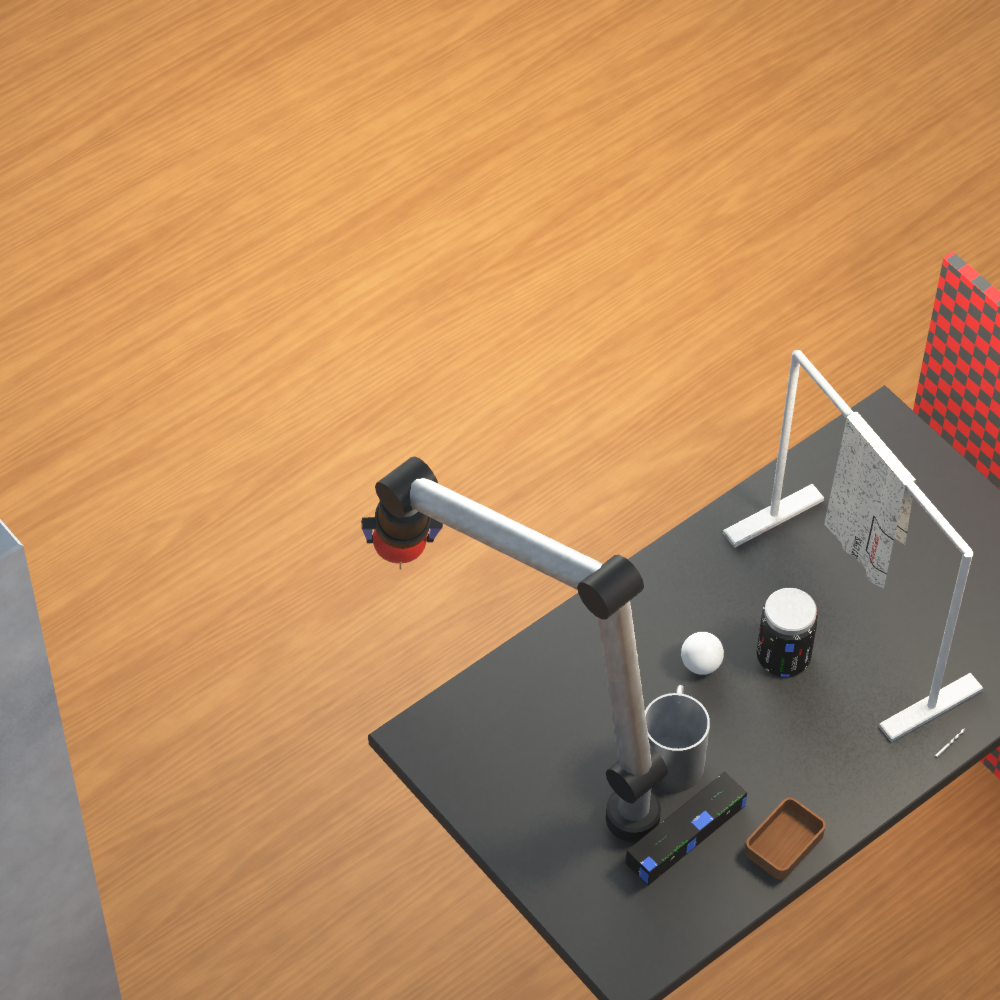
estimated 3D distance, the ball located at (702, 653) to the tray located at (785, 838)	0.29 m
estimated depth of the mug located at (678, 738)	4.21 m
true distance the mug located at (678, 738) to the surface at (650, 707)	0.12 m
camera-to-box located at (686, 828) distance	4.09 m
